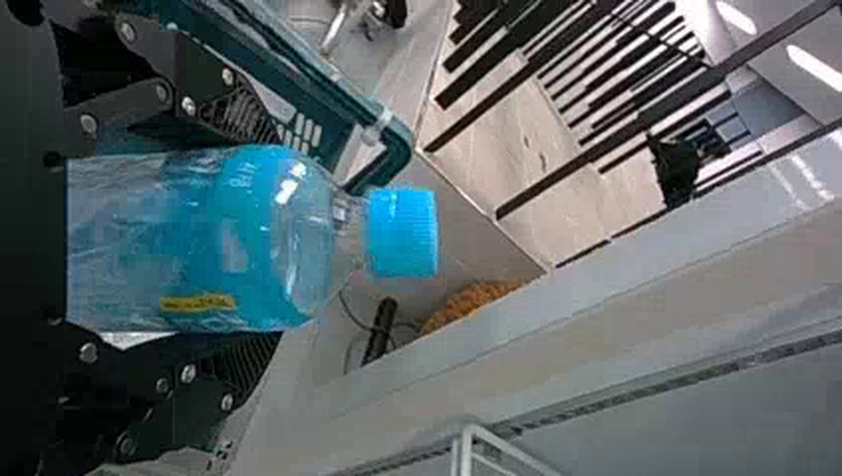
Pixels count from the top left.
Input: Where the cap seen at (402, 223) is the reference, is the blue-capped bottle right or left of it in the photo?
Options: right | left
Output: left
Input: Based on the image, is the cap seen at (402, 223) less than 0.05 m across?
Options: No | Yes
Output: Yes
